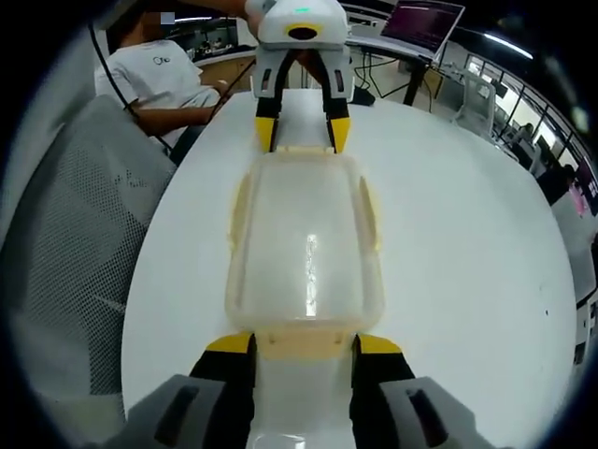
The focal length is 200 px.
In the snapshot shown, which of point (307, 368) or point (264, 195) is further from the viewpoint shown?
point (264, 195)

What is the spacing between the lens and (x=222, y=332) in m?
0.123

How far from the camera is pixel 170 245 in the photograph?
0.155 meters

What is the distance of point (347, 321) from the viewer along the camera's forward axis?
12.8 centimetres

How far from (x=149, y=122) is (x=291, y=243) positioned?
546mm

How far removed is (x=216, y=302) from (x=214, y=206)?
0.303 ft

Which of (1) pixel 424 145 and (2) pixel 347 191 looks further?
(1) pixel 424 145

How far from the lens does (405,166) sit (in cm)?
21.5

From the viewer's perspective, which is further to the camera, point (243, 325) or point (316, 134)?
point (316, 134)

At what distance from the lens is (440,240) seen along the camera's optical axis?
16.3cm

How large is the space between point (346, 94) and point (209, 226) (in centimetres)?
18.8

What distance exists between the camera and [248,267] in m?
0.146

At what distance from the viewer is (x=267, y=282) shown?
14.1 cm

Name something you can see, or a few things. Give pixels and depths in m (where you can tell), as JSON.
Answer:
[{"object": "container", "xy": [305, 243], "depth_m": 0.157}, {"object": "laptop", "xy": [425, 19]}, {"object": "table", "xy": [467, 233], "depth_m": 0.168}]

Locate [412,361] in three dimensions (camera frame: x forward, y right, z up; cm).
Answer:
(11.1, 8.7, -9.5)

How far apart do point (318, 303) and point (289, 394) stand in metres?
0.070

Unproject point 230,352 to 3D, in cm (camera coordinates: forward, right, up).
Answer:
(8.0, -3.4, -5.6)

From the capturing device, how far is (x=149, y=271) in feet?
0.463
